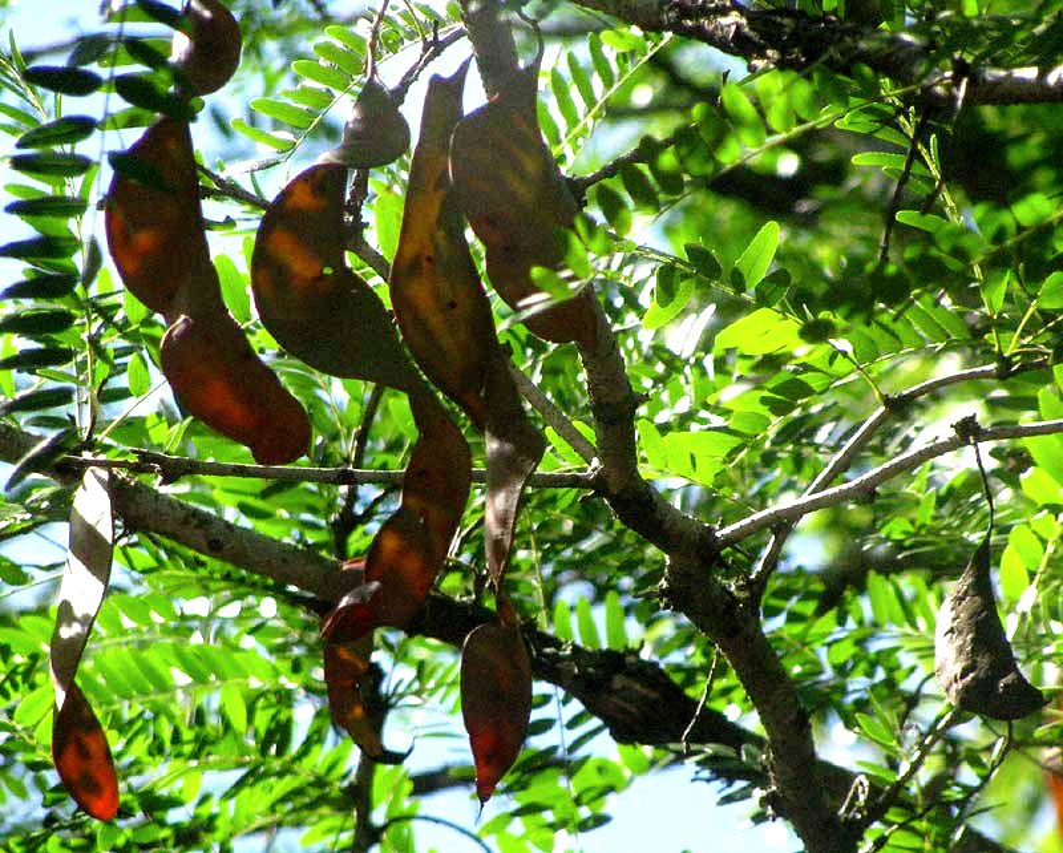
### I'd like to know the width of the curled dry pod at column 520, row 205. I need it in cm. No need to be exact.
3 cm

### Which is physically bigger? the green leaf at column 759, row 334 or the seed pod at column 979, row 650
The seed pod

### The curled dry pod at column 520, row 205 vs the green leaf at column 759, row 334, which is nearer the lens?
The curled dry pod

